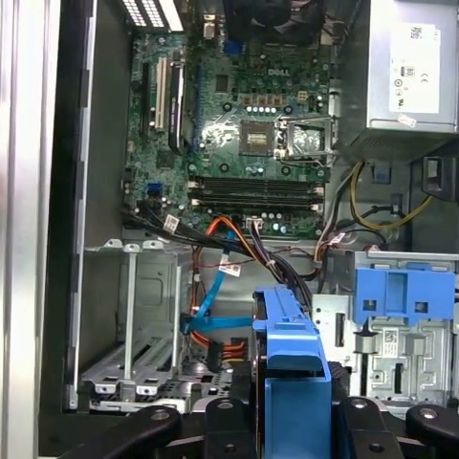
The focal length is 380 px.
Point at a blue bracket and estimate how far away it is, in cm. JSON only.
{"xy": [414, 294], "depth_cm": 30.7}
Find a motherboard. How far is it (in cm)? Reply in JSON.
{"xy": [229, 121], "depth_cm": 46.2}
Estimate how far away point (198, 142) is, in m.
0.46
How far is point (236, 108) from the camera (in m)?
0.46
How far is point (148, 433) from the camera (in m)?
0.10
